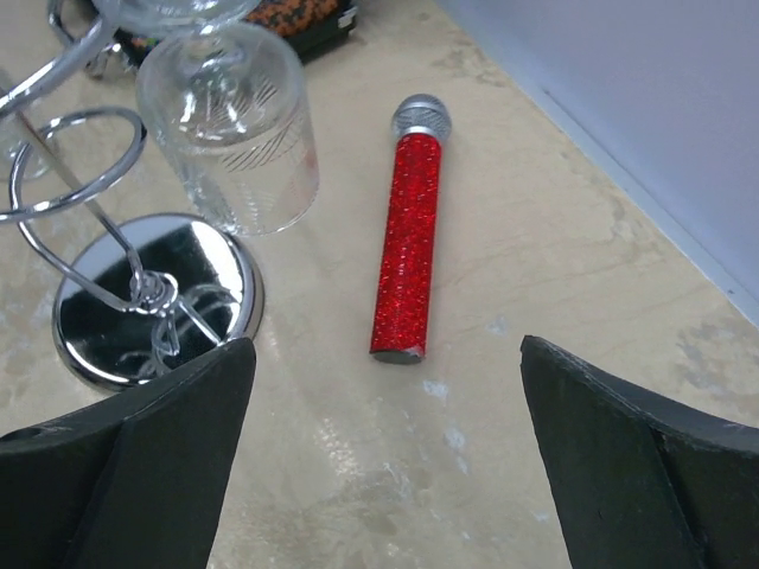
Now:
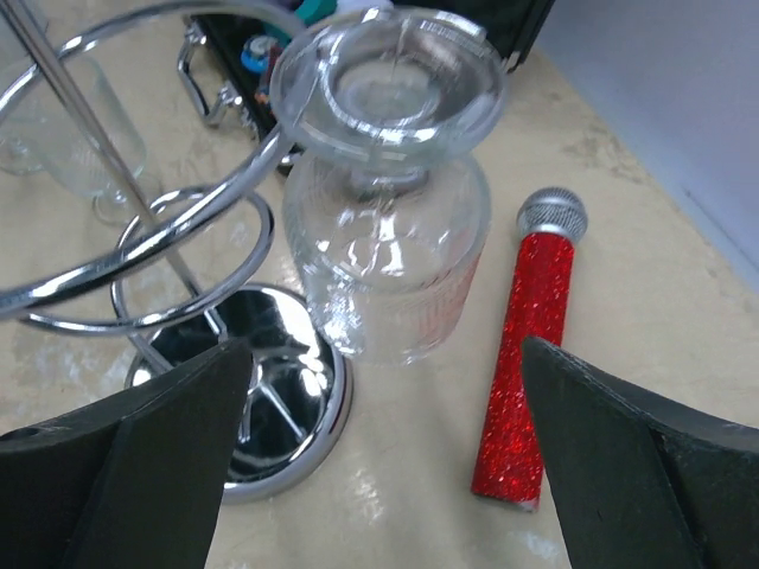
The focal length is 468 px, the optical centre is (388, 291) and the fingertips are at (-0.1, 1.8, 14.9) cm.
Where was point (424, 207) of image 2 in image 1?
[246, 73]
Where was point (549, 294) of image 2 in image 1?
[422, 186]
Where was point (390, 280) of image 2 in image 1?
[233, 137]
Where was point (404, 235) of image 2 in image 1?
[236, 100]
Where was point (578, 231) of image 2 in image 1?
[442, 129]
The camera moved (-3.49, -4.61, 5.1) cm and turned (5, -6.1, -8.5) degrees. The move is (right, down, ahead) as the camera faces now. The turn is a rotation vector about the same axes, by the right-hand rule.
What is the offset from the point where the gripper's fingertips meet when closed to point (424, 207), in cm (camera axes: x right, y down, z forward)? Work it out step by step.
In image 1: (246, 73)
Lens distortion: small
Corrected for the turn = (246, 73) rotated by (-5, 6.1, 8.5) degrees = (331, 111)
Shift in y = 111 - 207 = -96 px
Pixels from centre = 111 - 291 = -180 px
Depth = (focal length * move down - pixels from centre * move ahead) / shift = (468 * (-4.61) - (-180) * 5.1) / (-96) = (-2157.48 - (-918)) / (-96) = -1239.48 / (-96) = 12.9 cm
Right of the camera = (x - centre x) * depth / focal length = (424 - 388) * 12.9 / 468 = 1.0 cm
Down from the camera = (y - centre y) * depth / focal length = (207 - 291) * 12.9 / 468 = -2.3 cm
Offset = (right, down, depth) - fingertips = (1.0, -2.3, 12.9) - (-0.1, 1.8, 14.9) = (1.1, -4.1, -2.0) cm
Between the fingers? no
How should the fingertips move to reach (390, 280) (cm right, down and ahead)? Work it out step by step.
In image 1: (233, 137)
Lens distortion: small
Corrected for the turn = (233, 137) rotated by (-5, 6.1, 8.5) degrees = (310, 168)
Shift in y = 168 - 280 = -112 px
Pixels from centre = 168 - 291 = -123 px
Depth = (focal length * move down - pixels from centre * move ahead) / shift = (468 * (-4.61) - (-123) * 5.1) / (-112) = (-2157.48 - (-627.3)) / (-112) = -1530.18 / (-112) = 13.7 cm
Right of the camera = (x - centre x) * depth / focal length = (390 - 388) * 13.7 / 468 = 0.1 cm
Down from the camera = (y - centre y) * depth / focal length = (280 - 291) * 13.7 / 468 = -0.3 cm
Offset = (right, down, depth) - fingertips = (0.1, -0.3, 13.7) - (-0.1, 1.8, 14.9) = (0.2, -2.1, -1.2) cm
Between the fingers? no
